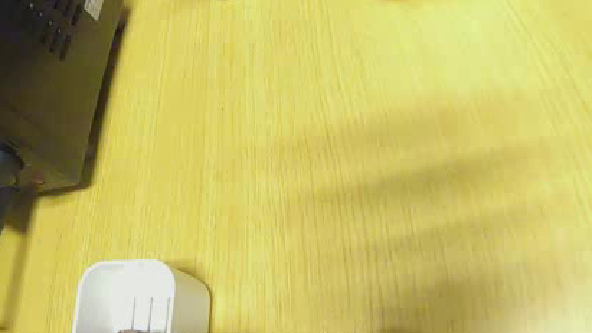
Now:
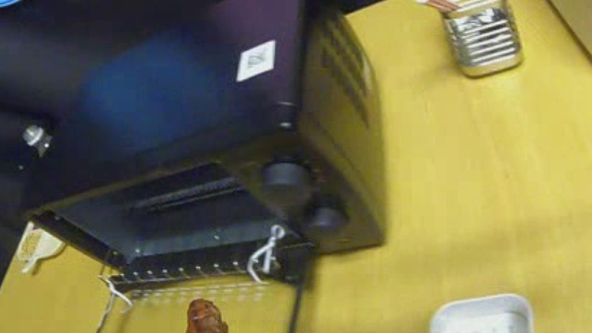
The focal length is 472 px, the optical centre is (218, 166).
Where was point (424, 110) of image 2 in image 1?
[164, 35]
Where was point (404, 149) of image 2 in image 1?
[127, 80]
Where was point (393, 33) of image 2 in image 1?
out of view
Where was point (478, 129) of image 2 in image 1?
[205, 56]
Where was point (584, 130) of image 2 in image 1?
[327, 56]
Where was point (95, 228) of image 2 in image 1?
out of view
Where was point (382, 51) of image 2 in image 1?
out of view
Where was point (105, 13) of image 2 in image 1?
out of view
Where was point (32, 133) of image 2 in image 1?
out of view
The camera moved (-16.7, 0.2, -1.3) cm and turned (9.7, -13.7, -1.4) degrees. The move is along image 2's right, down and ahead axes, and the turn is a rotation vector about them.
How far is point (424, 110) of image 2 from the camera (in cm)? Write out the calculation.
Match in image 1: (164, 35)
Lens distortion: too large to triangulate
Depth by eye ≈ 46.7 cm
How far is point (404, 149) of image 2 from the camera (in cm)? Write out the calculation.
Match in image 1: (127, 80)
Lens distortion: too large to triangulate
Depth by eye ≈ 45.4 cm
